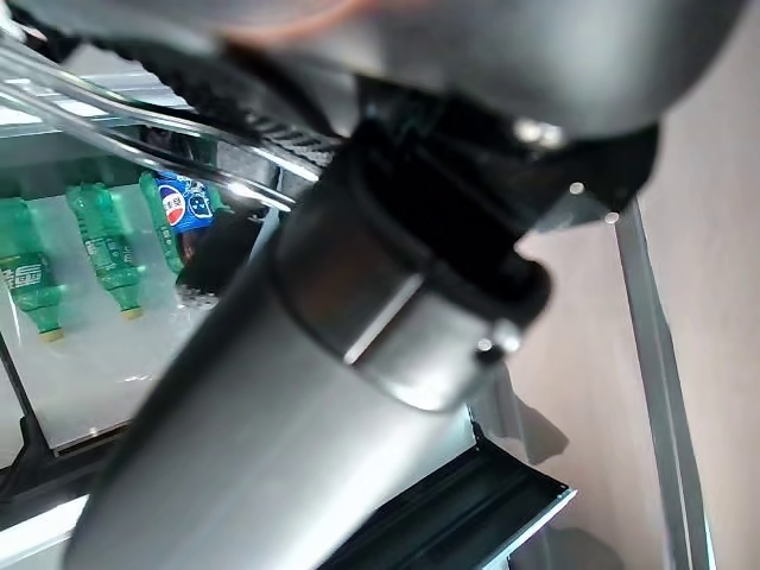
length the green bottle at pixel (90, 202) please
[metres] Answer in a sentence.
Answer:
The estimate for the length of the green bottle at pixel (90, 202) is 0.226 metres.
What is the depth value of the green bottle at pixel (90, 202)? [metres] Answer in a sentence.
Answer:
The distance between the camera and the green bottle at pixel (90, 202) comes out to 0.562 metres.
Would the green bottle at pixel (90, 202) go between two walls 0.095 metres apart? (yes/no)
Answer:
Yes.
